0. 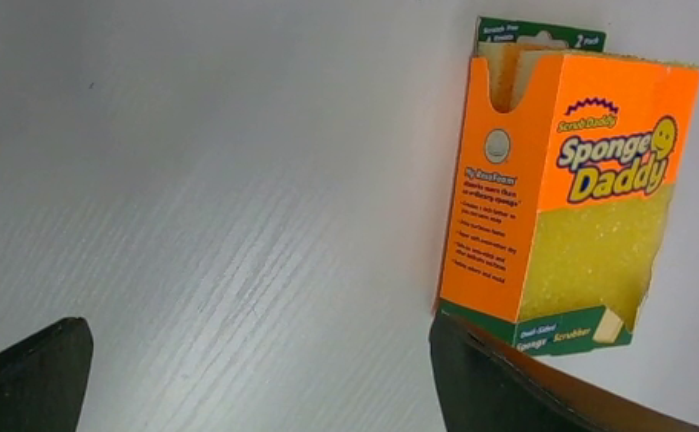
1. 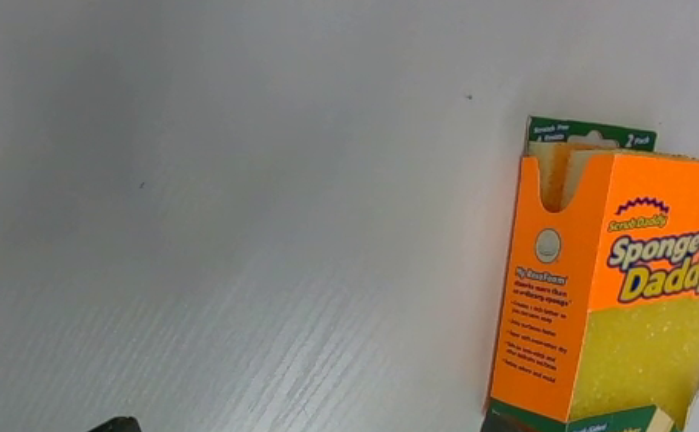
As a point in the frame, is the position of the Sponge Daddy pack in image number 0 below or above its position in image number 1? above
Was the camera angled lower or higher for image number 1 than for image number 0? higher
